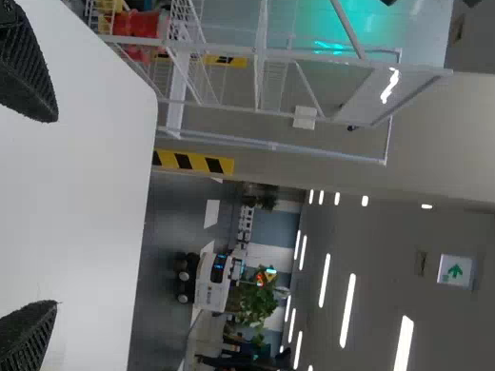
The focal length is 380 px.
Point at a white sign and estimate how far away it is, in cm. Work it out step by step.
Location: (455, 271)
Endpoints: (438, 268), (471, 273)
Apparent size = √((471 - 438)² + (273 - 268)²) = 33 px
Physical size ≈ 24.6 cm
Depth = focal length × physical size / apparent size = 380 × 24.6 / 33 = 283.3 cm
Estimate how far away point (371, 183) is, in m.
2.063
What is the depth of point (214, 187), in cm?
742.9
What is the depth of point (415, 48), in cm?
205.5
